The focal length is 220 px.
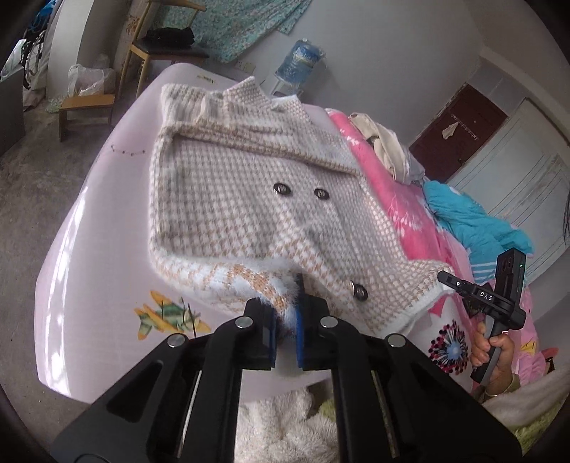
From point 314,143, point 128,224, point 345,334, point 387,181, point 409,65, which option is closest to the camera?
point 345,334

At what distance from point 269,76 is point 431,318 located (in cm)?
201.4

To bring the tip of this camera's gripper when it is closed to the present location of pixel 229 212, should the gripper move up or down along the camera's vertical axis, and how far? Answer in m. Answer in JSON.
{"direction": "up", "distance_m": 0.053}

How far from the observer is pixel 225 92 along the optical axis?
0.434 m

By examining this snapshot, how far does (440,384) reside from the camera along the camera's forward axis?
4.3 centimetres

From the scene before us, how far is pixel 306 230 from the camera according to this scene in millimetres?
285

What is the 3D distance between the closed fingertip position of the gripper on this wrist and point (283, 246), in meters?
0.131

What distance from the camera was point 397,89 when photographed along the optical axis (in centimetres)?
198.9

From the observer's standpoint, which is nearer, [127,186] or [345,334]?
[345,334]

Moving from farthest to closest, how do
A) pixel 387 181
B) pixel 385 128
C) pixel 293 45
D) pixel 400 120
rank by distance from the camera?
1. pixel 400 120
2. pixel 293 45
3. pixel 385 128
4. pixel 387 181

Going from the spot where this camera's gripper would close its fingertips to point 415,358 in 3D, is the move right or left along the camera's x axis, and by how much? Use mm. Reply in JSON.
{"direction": "right", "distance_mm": 44}

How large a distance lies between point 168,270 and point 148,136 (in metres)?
0.223

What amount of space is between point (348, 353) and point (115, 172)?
0.292m

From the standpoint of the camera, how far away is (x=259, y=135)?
0.371m

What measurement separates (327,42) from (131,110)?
1.967 meters

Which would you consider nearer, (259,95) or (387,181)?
(259,95)

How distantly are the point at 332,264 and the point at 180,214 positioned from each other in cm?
20.3

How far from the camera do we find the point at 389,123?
2403 mm

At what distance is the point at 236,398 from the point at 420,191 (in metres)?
1.188

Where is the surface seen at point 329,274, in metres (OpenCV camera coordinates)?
(0.052, 0.058, 0.262)

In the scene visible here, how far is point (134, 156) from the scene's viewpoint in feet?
0.749

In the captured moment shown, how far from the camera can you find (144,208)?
0.671 feet

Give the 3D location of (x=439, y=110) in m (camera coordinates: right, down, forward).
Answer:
(2.305, -1.769, 2.367)

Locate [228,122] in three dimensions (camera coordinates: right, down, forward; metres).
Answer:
(-0.097, -0.178, 0.330)

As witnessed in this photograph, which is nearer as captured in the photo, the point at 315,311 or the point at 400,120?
the point at 315,311

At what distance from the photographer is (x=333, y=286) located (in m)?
0.259

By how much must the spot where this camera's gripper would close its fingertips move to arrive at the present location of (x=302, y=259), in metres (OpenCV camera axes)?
(0.019, 0.003, 0.129)
